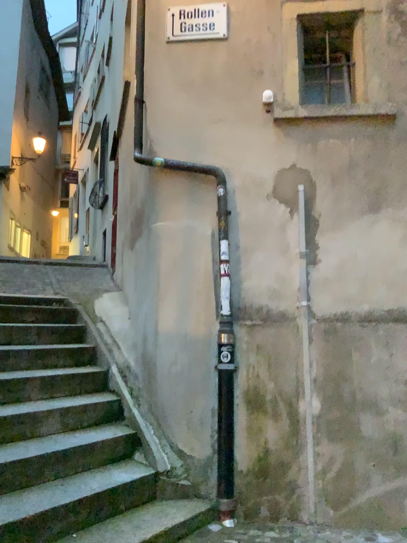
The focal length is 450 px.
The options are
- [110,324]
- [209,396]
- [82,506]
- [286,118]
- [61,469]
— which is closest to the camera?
[82,506]

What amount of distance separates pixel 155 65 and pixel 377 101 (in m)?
1.78

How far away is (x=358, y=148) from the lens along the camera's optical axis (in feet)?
11.1

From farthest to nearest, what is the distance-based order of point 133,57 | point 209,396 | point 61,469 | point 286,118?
1. point 133,57
2. point 286,118
3. point 209,396
4. point 61,469

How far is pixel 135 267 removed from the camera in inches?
145

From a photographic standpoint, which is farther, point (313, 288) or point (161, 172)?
point (161, 172)

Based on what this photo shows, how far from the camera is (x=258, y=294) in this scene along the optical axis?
3.26 metres

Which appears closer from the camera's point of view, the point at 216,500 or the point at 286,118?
the point at 216,500

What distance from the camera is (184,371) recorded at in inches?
126

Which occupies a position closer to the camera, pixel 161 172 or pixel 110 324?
pixel 161 172

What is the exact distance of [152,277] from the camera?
3457mm

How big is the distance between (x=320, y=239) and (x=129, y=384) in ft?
6.26

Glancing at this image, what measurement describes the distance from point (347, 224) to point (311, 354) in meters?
0.99

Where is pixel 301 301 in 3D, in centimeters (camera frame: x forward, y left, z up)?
(318, -69, -25)

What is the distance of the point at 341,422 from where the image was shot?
2967 mm

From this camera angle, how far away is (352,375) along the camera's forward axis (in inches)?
119

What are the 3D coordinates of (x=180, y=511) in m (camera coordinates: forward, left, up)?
(2.73, 0.14, -1.48)

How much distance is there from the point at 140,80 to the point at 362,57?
1791mm

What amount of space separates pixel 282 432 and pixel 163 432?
861 millimetres

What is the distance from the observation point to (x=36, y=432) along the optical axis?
290cm

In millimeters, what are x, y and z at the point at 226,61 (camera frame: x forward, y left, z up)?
(3574, -192, 1617)

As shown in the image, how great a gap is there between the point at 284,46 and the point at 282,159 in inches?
35.9

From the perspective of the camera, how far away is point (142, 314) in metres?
3.54
